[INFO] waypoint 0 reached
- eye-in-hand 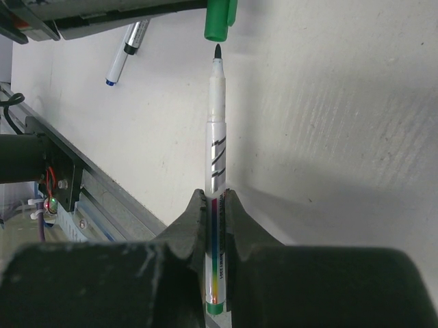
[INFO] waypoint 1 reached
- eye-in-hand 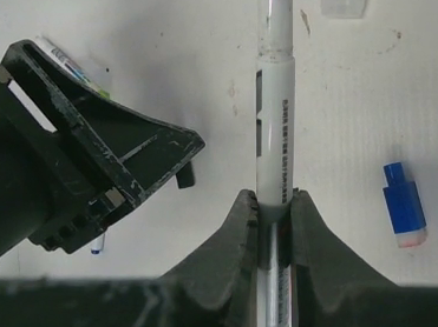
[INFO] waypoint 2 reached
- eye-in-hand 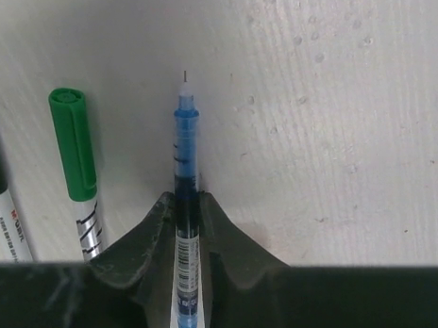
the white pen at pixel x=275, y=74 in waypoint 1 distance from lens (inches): 4
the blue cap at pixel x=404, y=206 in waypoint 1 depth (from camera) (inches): 8
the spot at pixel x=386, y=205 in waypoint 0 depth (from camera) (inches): 4
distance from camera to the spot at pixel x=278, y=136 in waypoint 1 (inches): 5
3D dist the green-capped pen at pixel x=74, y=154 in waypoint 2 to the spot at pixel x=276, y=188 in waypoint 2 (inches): 3
